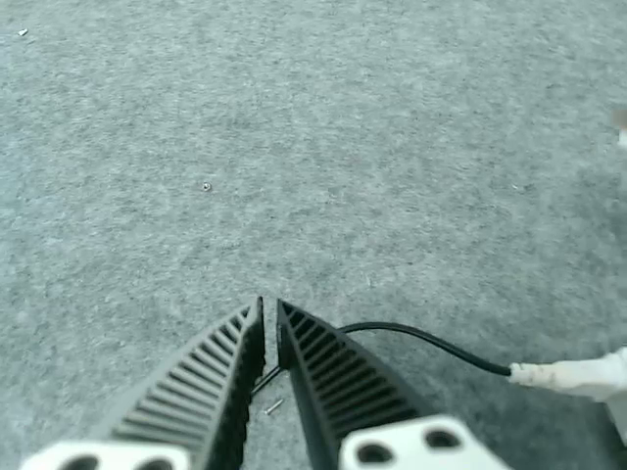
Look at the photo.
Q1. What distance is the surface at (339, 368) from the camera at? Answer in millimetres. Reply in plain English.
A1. In camera coordinates, the surface at (339, 368) has a depth of 97 millimetres.

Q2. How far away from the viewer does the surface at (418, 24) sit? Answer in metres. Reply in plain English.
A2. The distance between the lens and the surface at (418, 24) is 0.271 metres.

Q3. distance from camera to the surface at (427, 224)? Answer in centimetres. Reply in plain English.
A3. The distance from the camera to the surface at (427, 224) is 20.6 centimetres.

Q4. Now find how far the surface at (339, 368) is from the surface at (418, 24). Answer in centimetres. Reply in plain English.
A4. A string stretched from the surface at (418, 24) to the surface at (339, 368) would measure 24.1 centimetres.

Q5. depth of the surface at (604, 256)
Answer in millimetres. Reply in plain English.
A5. Looking through the camera, the surface at (604, 256) is about 192 millimetres away.

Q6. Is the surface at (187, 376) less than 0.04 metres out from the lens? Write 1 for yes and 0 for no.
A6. 0

